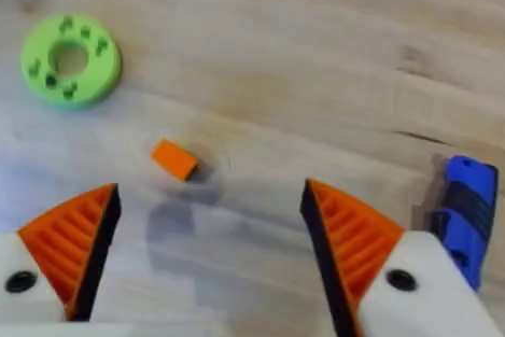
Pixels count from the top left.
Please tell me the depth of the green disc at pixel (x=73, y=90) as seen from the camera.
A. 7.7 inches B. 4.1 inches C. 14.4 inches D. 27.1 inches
C. 14.4 inches
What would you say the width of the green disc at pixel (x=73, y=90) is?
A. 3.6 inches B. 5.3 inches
A. 3.6 inches
